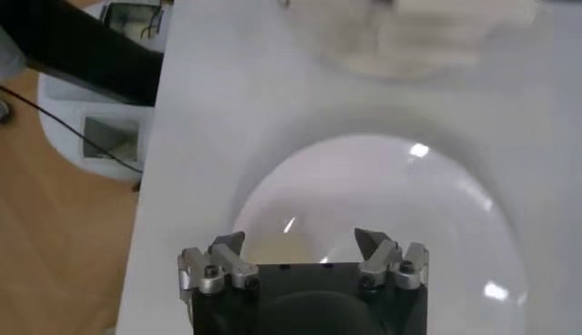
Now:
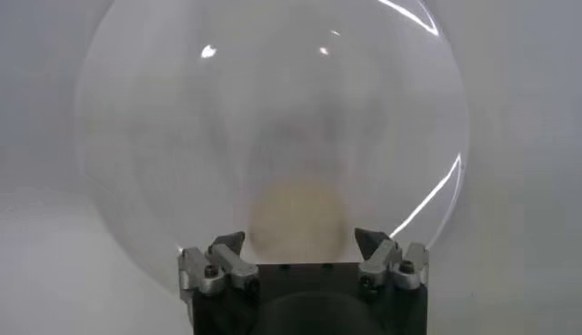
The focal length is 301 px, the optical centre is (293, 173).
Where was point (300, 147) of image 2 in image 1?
hidden
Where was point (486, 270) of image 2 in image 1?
out of view
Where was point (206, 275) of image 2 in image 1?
on the gripper
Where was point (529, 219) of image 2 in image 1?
out of view
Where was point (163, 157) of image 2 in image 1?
hidden
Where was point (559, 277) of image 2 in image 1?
out of view
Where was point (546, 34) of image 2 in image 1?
out of view
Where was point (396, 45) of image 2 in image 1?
[469, 227]
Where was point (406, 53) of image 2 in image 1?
[477, 234]
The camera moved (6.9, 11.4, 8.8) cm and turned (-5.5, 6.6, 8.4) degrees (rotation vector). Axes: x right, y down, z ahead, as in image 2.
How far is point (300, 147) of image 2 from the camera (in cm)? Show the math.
Same point in image 1: hidden, so can't triangulate
Estimated depth ≈ 26.1 cm
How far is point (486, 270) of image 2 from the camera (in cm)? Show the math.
Same point in image 1: out of view, so can't triangulate
Estimated depth ≈ 27.4 cm
